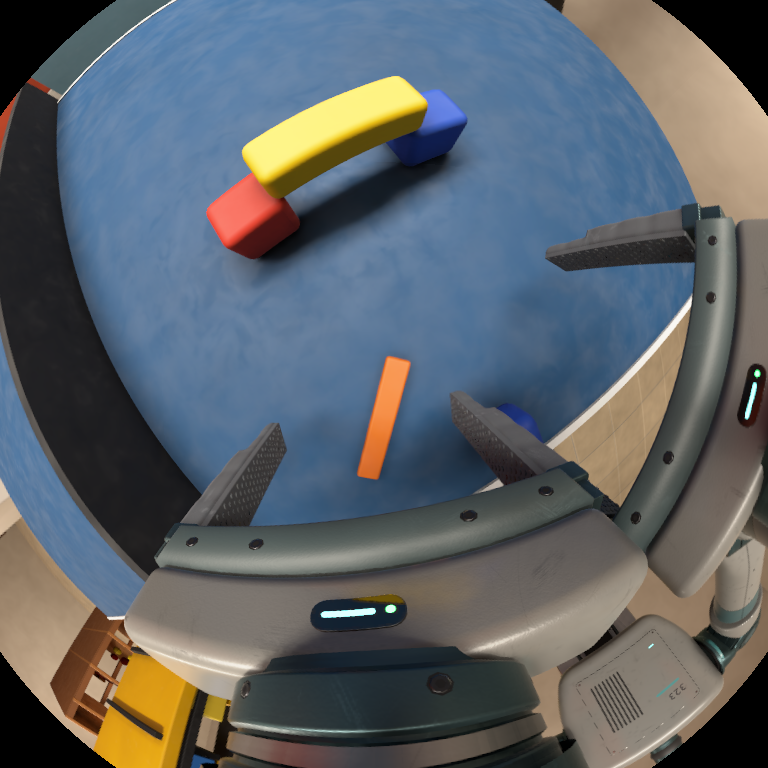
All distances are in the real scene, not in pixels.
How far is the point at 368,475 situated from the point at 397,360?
0.373ft

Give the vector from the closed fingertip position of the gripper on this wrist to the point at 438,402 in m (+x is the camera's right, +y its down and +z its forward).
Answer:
(0.064, -0.012, 0.052)

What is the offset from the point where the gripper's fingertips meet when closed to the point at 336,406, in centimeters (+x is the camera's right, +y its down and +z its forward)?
(-3.0, -0.9, 4.5)

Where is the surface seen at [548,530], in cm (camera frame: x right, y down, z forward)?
(3.9, 3.5, 5.2)

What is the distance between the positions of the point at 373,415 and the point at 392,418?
1.7 centimetres

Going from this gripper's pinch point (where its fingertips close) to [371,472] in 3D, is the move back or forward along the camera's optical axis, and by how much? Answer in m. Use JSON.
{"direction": "forward", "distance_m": 0.055}

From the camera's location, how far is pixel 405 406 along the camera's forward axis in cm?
25.6

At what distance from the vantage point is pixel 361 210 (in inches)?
8.33

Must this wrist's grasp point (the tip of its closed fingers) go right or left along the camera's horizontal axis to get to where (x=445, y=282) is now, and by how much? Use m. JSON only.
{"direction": "right", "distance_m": 0.067}

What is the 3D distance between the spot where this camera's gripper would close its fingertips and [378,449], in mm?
60

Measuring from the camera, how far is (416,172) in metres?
0.205

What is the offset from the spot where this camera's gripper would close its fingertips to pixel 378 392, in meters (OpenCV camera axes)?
(0.009, -0.021, 0.038)

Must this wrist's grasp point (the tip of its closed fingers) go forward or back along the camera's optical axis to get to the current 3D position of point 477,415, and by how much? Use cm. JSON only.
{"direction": "back", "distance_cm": 5.1}

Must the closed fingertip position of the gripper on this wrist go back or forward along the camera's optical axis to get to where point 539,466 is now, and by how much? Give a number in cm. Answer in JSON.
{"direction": "back", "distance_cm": 11.1}

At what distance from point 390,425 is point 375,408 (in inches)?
0.83

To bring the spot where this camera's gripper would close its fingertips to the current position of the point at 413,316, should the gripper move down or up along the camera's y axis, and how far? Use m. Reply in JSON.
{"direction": "up", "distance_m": 0.087}

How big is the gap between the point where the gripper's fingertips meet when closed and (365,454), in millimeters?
62

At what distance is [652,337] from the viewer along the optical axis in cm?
26.4

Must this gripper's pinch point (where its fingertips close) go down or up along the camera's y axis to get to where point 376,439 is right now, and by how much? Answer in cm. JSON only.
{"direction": "down", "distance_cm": 2.2}

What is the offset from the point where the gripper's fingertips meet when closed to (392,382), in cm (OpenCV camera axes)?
(2.1, -3.0, 3.6)
